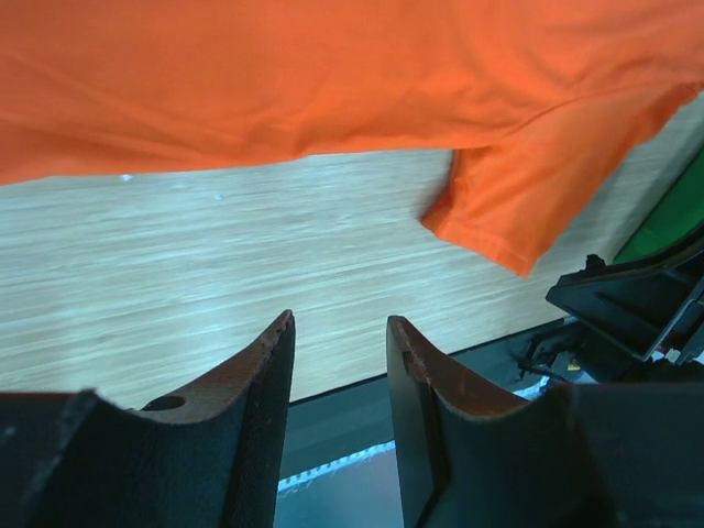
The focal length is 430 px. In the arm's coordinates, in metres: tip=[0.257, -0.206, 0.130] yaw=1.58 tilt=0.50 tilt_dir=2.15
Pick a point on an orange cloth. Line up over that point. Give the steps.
Orange cloth: pixel (543, 88)
Spot straight below the gripper: (254, 186)
Gap right in the image ≈ 0.185 m
Gap up in the image ≈ 0.037 m
Image right, in the arm's axes = (cos(yaw), sin(yaw)) = (cos(1.58), sin(1.58)) = (-0.009, 1.000)
Image up, in the arm's axes = (-sin(yaw), cos(yaw)) = (-1.000, -0.009)
Move = gap right × image right + gap up × image up = 0.185 × (-0.009, 1.000) + 0.037 × (-1.000, -0.009) = (-0.039, 0.185) m
Target = tip + move = (0.257, -0.206) + (-0.039, 0.185) = (0.218, -0.021) m
Length of the move = √((-0.039)² + 0.185²) = 0.189 m
Lined up to begin with (within 0.02 m)? 0.189 ≥ 0.02, so no
